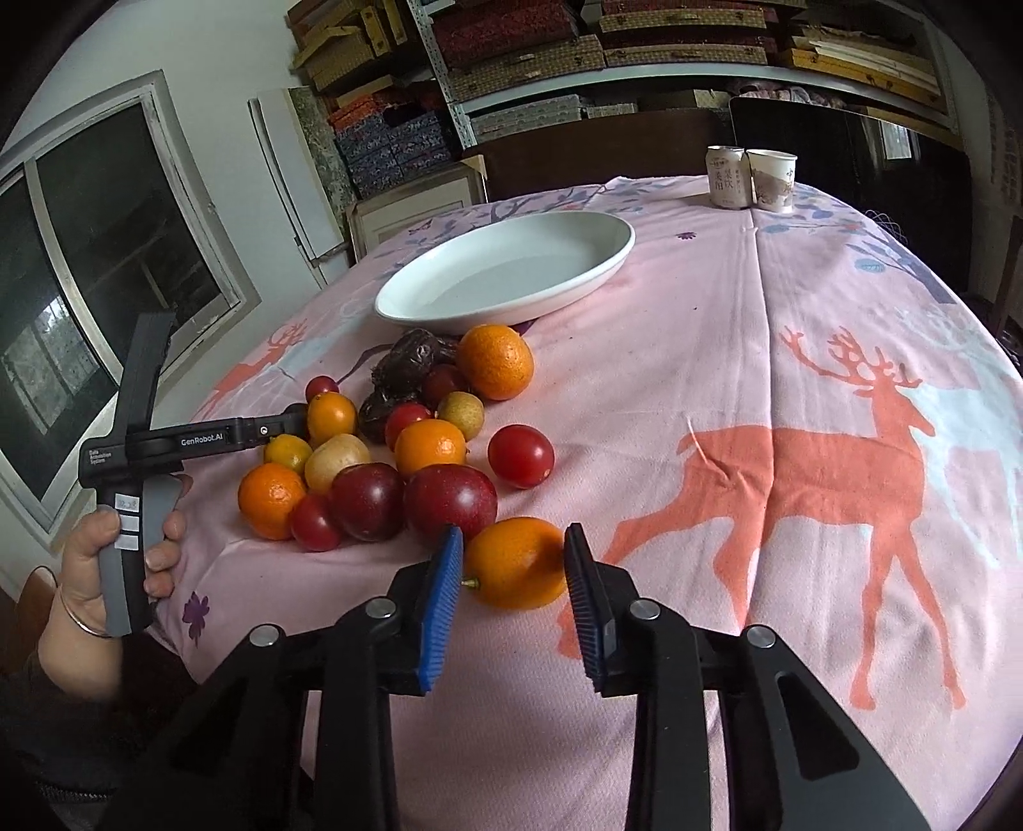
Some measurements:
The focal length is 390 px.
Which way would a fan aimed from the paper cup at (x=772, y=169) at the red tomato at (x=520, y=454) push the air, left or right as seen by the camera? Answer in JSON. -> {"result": "left"}
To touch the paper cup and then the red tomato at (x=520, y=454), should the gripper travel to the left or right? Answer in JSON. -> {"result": "left"}
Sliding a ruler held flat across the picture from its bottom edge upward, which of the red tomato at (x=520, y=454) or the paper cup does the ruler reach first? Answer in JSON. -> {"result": "the red tomato"}
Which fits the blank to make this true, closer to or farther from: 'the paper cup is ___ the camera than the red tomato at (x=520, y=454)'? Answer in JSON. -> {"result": "farther from"}
